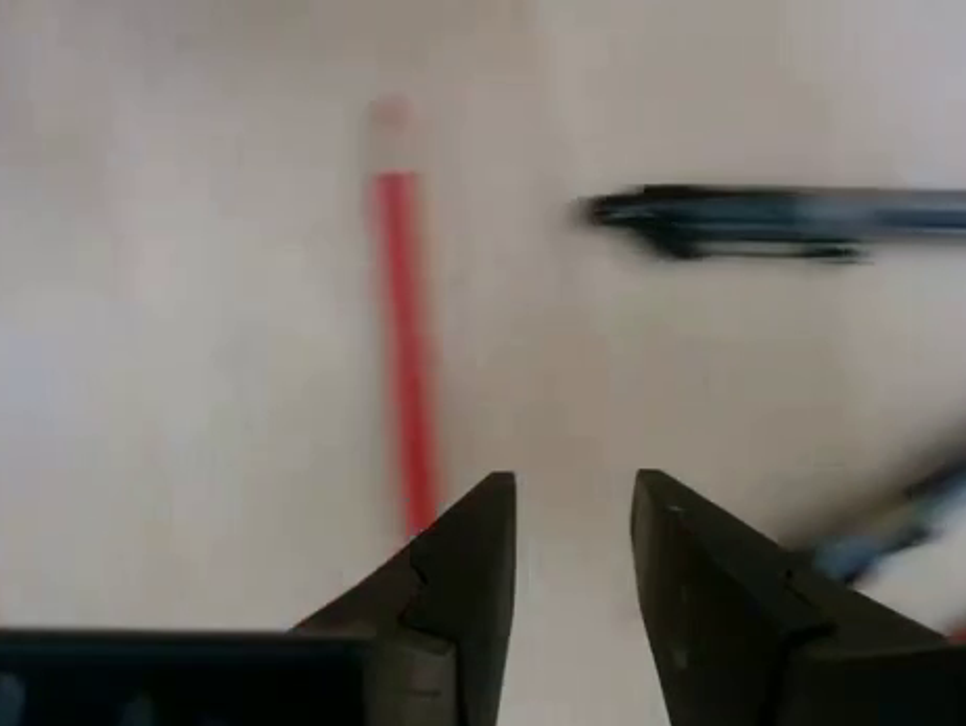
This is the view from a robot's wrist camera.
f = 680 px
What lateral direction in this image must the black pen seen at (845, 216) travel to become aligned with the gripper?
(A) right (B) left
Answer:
B
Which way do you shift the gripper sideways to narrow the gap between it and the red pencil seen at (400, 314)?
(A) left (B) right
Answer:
A
